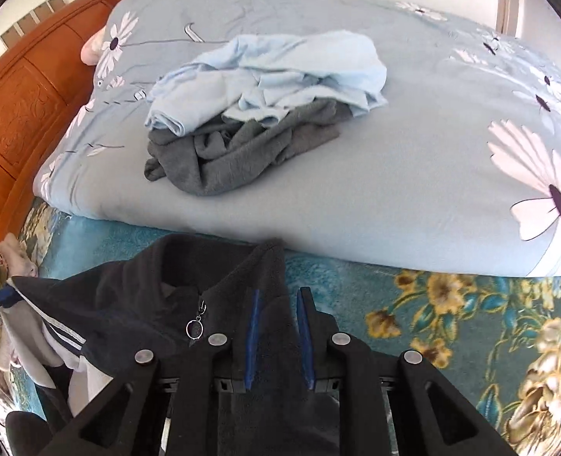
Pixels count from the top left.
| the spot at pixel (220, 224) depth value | 8.6 inches |
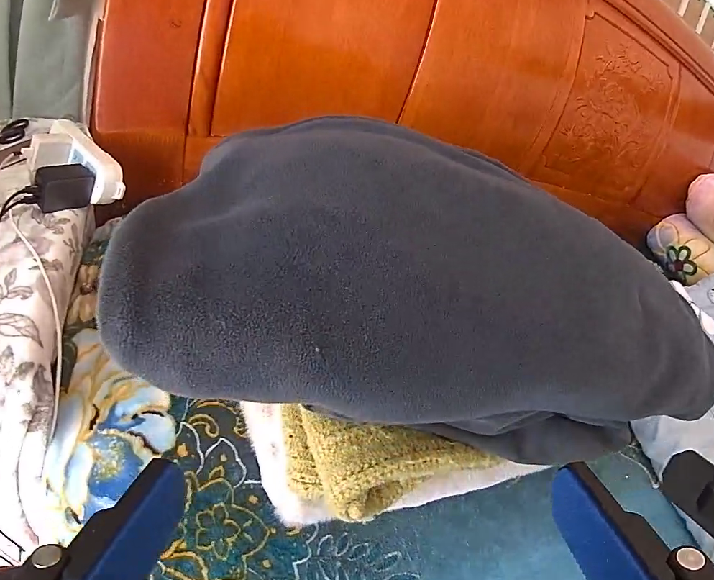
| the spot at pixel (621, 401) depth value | 9.8 inches |
